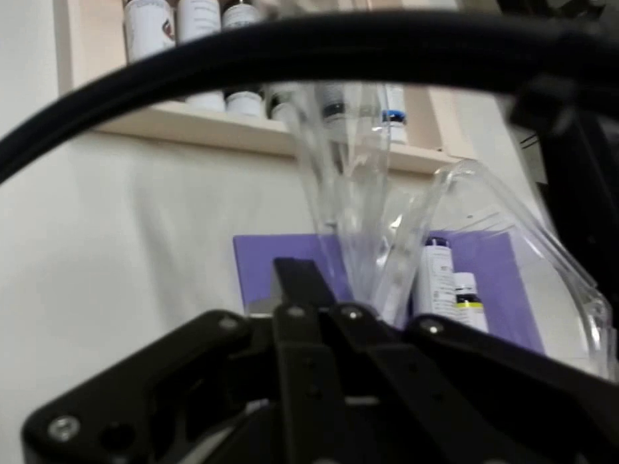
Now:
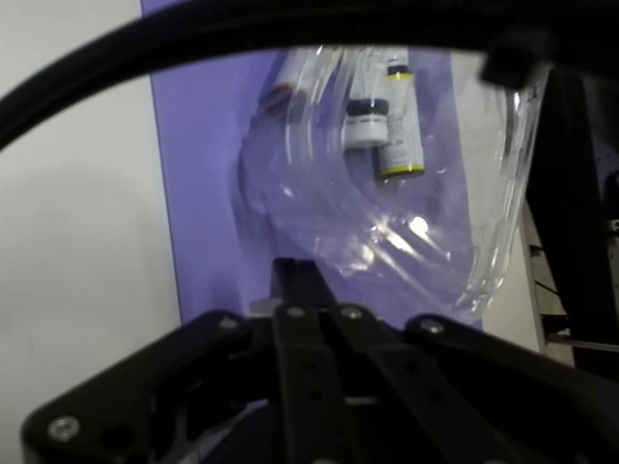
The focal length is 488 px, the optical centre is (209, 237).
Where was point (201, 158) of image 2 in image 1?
hidden
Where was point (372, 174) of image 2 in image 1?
hidden
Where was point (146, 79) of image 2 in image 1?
hidden
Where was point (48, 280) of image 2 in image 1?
out of view
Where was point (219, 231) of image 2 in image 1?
out of view
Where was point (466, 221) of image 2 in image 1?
hidden
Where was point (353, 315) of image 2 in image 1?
on the gripper
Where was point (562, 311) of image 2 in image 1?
out of view
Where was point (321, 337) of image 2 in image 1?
on the gripper
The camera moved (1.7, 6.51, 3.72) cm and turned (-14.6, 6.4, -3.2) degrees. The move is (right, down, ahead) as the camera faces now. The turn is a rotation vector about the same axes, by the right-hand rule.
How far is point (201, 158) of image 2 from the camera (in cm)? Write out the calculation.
Match in image 1: hidden, so can't triangulate
Depth by eye ≈ 21.6 cm
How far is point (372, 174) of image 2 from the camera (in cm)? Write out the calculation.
Match in image 1: hidden, so can't triangulate
Depth by eye ≈ 28.6 cm
